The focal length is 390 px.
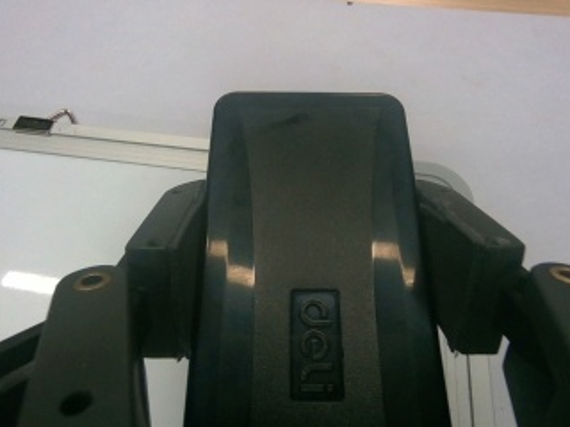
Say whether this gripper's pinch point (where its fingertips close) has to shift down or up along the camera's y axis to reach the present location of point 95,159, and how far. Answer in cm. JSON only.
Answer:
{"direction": "up", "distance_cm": 3.2}

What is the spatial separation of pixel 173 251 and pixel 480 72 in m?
0.22

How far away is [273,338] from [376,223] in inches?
1.27

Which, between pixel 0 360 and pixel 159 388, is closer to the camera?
pixel 0 360

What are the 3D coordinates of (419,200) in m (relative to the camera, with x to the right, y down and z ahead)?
(0.031, -0.003, 0.089)

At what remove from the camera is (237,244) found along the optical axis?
0.08m

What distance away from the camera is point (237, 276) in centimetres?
7.8

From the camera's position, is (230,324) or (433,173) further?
(433,173)

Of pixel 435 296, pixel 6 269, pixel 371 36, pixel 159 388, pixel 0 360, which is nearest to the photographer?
pixel 0 360

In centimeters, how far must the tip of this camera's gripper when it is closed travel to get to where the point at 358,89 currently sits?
12.8

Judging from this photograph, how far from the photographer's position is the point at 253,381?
0.07 meters

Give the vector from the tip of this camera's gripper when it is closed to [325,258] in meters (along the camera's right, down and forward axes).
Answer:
(0.001, 0.003, -0.034)

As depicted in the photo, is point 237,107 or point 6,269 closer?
point 237,107

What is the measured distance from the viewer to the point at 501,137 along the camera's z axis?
0.636 ft

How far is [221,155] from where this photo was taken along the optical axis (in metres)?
0.09

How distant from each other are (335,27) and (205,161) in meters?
0.13

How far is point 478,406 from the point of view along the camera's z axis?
13.2 centimetres

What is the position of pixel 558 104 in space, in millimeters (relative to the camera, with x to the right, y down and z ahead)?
(145, -58, 206)

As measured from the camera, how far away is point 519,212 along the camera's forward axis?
173 millimetres

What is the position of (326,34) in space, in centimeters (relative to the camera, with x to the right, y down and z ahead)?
(2.5, -10.9, 23.5)

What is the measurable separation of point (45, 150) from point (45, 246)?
0.163 ft

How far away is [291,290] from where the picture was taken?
0.08m

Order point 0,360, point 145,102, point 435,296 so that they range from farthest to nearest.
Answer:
point 145,102 > point 435,296 > point 0,360

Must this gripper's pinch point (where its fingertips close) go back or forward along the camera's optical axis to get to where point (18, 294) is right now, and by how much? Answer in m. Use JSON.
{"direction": "forward", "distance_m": 0.035}

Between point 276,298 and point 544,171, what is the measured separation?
169mm

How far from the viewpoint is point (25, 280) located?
151 mm

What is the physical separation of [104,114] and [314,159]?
0.518ft
